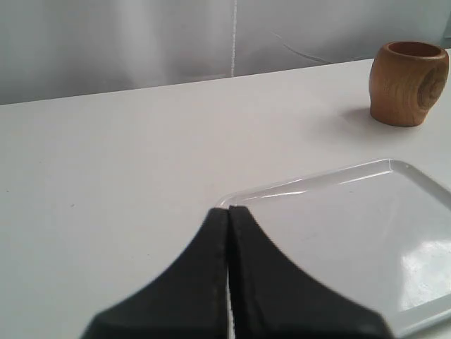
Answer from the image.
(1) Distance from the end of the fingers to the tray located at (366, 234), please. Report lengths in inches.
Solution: Approximately 9.8 inches.
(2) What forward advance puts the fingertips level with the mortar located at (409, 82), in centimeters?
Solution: Approximately 34.5 centimeters.
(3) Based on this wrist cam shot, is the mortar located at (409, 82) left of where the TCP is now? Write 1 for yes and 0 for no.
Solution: 0
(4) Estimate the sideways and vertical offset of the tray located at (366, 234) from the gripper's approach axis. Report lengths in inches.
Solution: Right by 5.2 inches, down by 4.5 inches.
